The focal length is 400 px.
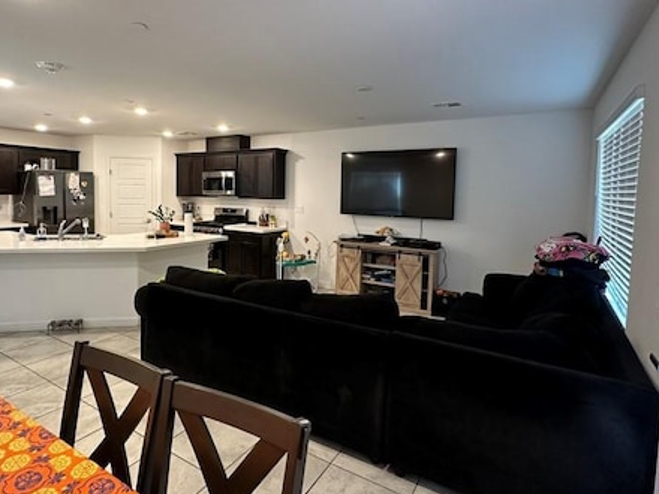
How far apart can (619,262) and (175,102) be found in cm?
412

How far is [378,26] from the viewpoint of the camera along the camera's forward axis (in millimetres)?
2235

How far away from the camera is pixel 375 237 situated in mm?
5858

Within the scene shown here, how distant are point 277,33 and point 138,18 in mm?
794

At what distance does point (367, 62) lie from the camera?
9.40 ft

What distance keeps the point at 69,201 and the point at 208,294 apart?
4895 millimetres

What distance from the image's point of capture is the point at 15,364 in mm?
3115

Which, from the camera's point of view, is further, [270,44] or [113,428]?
[270,44]

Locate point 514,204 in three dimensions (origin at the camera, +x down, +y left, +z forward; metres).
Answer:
(-0.56, -2.25, 5.11)

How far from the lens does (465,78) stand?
333 cm

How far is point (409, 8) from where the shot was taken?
2.02m

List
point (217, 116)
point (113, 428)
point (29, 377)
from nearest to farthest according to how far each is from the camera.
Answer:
point (113, 428), point (29, 377), point (217, 116)

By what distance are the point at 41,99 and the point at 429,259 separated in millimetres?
4864

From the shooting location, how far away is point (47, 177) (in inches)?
225

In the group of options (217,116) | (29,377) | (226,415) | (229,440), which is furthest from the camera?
(217,116)

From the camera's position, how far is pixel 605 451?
1.73m

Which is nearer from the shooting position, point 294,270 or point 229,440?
point 229,440

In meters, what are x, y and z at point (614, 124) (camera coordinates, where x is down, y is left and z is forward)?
(-0.98, -2.22, 3.26)

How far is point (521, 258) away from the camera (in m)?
5.17

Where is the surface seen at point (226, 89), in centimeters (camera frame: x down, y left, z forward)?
(-149, 97, 353)

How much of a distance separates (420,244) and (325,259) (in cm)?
159

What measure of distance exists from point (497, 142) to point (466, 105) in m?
0.96

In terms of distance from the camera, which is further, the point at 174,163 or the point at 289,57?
the point at 174,163
